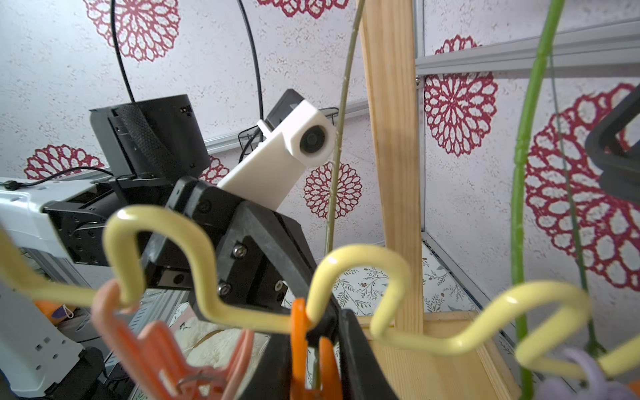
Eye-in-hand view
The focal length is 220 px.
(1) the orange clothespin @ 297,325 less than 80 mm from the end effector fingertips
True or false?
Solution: True.
